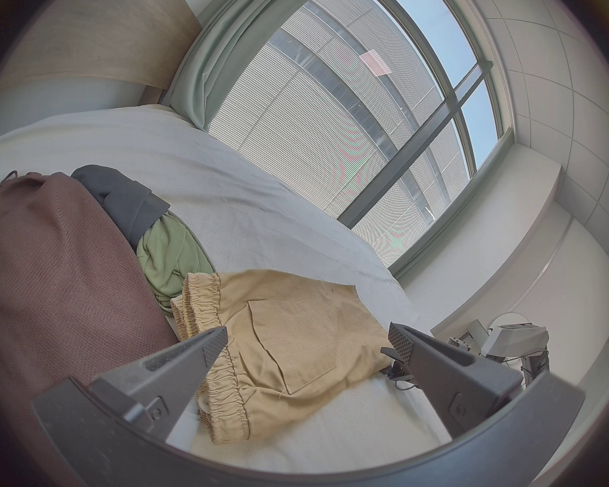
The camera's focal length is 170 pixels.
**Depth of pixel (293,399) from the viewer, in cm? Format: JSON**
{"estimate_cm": 14.1}

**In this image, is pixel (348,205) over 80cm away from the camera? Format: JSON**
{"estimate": true}

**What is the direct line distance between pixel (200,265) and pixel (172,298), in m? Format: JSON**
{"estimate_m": 0.060}

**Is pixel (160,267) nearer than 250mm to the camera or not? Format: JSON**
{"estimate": true}

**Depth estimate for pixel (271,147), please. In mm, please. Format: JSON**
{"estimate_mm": 1049}

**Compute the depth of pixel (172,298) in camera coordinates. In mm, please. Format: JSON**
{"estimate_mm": 151}

